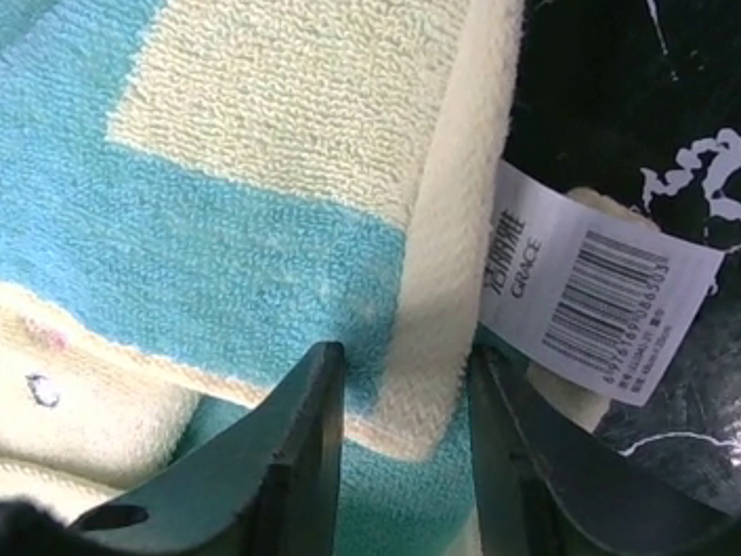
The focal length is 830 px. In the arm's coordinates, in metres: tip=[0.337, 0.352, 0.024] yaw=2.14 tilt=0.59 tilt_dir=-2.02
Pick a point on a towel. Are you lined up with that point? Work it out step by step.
Towel: pixel (160, 13)
Where the gripper would land: (403, 361)
Offset right in the picture ~ -0.039 m
Offset up in the picture ~ 0.061 m
Picture right, in the arm's axes = (cos(yaw), sin(yaw)) = (cos(2.14), sin(2.14)) = (-0.539, 0.842)
Picture up, in the arm's axes = (-sin(yaw), cos(yaw)) = (-0.842, -0.539)
Move = offset right * picture right + offset up * picture up = -0.039 * (-0.539, 0.842) + 0.061 * (-0.842, -0.539) = (-0.030, -0.066) m
Target = tip + move = (0.337, 0.352) + (-0.030, -0.066) = (0.307, 0.286) m
Length of the move = sqrt((-0.030)**2 + (-0.066)**2) = 0.072 m
Lined up (within 0.02 m)? 0.072 >= 0.02, so no
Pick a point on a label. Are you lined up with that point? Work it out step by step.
Label: pixel (595, 292)
Where the gripper would land: (403, 361)
Offset right in the picture ~ 0.033 m
Offset up in the picture ~ 0.016 m
Picture right, in the arm's axes = (cos(yaw), sin(yaw)) = (cos(2.14), sin(2.14)) = (-0.539, 0.842)
Picture up, in the arm's axes = (-sin(yaw), cos(yaw)) = (-0.842, -0.539)
Move = offset right * picture right + offset up * picture up = 0.033 * (-0.539, 0.842) + 0.016 * (-0.842, -0.539) = (-0.031, 0.019) m
Target = tip + move = (0.337, 0.352) + (-0.031, 0.019) = (0.306, 0.371) m
Length of the move = sqrt((-0.031)**2 + 0.019**2) = 0.036 m
Lined up (within 0.02 m)? 0.036 >= 0.02, so no
